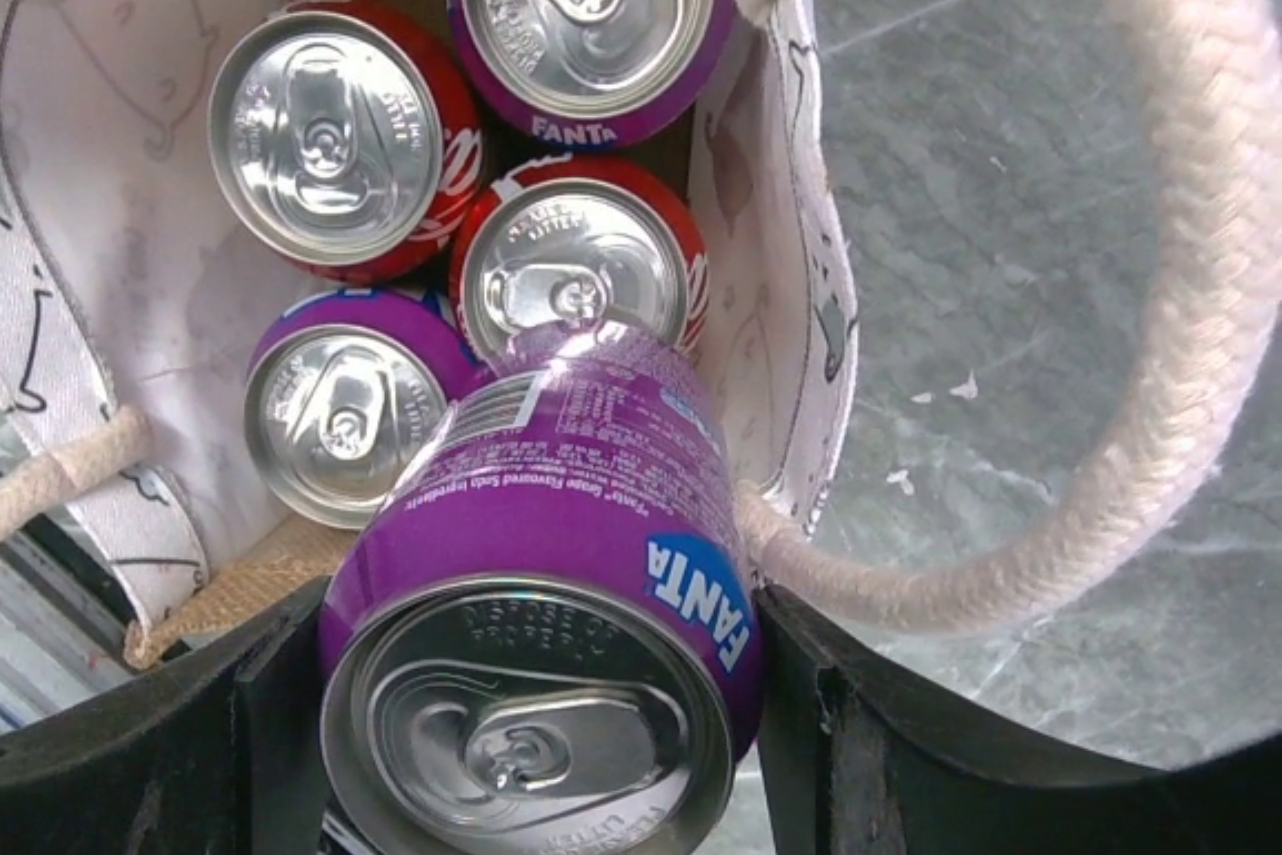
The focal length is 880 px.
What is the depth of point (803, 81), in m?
0.159
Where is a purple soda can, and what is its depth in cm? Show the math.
Location: (543, 651)
Endpoints: (323, 614), (752, 614)
Size in pixels = 752 - 323 = 429 px
Real size ≈ 5.7 cm
Distance = focal length · real size / size in pixels = 880 · 5.7 / 429 = 11.7 cm
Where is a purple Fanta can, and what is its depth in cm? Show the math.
Location: (356, 378)
Endpoints: (270, 484), (423, 294)
Size in pixels = √((423 - 270)² + (484 - 294)²) = 244 px
Real size ≈ 6.3 cm
Distance = focal length · real size / size in pixels = 880 · 6.3 / 244 = 22.7 cm
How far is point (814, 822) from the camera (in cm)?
10.6
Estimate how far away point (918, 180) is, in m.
0.300
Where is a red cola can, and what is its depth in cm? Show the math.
Location: (345, 127)
Endpoints: (254, 232), (439, 46)
Size in pixels = √((439 - 254)² + (232 - 46)²) = 262 px
Real size ≈ 6.0 cm
Distance = focal length · real size / size in pixels = 880 · 6.0 / 262 = 20.2 cm
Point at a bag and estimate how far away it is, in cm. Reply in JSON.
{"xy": [109, 289], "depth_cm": 21.7}
